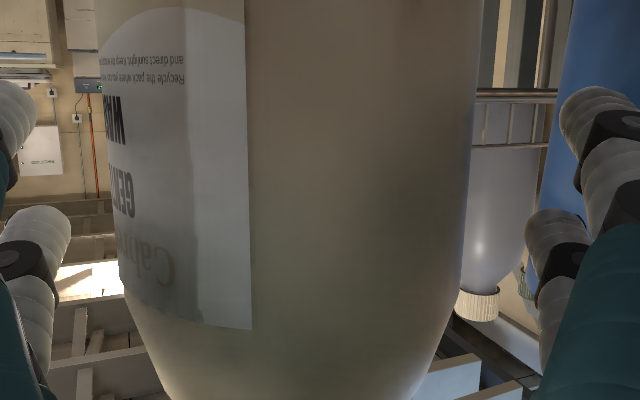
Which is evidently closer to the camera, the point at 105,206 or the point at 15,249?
the point at 15,249

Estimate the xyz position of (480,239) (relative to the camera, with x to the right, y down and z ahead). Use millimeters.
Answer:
(181, 45, 558)

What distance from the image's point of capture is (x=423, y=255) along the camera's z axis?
108 mm

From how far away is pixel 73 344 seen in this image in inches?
90.79

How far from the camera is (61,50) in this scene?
15.151 feet

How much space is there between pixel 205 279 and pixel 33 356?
36mm

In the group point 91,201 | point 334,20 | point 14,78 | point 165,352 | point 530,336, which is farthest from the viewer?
point 91,201

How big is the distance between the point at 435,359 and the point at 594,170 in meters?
2.52

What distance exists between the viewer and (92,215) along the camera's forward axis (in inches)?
163.32

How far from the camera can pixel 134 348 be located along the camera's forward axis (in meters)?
2.11

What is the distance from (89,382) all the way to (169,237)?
2.17m

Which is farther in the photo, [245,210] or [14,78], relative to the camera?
[14,78]

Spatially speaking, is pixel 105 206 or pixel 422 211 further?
pixel 105 206

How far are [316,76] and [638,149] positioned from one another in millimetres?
62

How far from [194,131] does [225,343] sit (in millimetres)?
44

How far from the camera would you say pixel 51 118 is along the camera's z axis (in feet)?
15.47

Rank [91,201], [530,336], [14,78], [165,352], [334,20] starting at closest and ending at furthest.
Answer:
1. [334,20]
2. [165,352]
3. [530,336]
4. [14,78]
5. [91,201]

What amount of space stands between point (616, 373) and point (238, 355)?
73 millimetres

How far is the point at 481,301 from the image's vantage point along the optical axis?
60.2 centimetres

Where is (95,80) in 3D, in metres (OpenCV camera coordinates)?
(-2.078, -1.106, 4.569)

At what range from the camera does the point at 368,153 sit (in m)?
0.10

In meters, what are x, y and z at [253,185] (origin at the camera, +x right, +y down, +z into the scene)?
(-0.013, -0.003, 0.094)

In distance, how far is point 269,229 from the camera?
0.314ft
